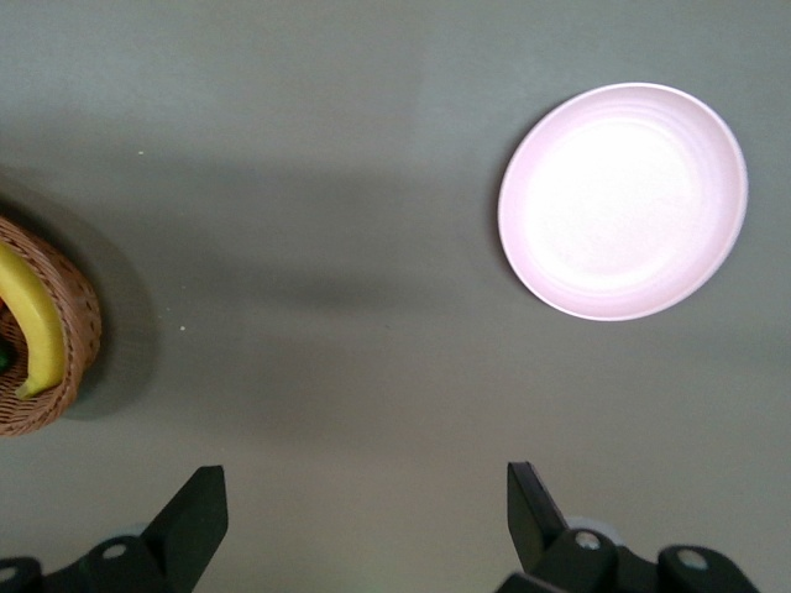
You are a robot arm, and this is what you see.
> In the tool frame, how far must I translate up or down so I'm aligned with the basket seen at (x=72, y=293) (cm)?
It's 2.9cm up in the gripper's frame.
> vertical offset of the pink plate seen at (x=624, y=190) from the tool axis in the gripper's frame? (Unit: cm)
Go 12.3cm up.
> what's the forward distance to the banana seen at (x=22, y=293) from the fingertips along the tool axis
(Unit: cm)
29.2cm in the pointing direction.
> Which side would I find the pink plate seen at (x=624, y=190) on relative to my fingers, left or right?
It's right for the pink plate seen at (x=624, y=190).
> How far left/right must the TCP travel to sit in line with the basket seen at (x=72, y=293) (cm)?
About 30.8cm left, I think.
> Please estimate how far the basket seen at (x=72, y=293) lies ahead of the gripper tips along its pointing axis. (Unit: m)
0.312m from the fingertips.
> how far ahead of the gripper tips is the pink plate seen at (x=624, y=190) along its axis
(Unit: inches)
It's 10.1in.
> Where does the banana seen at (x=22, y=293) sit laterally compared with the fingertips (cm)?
34.1cm left, more or less.
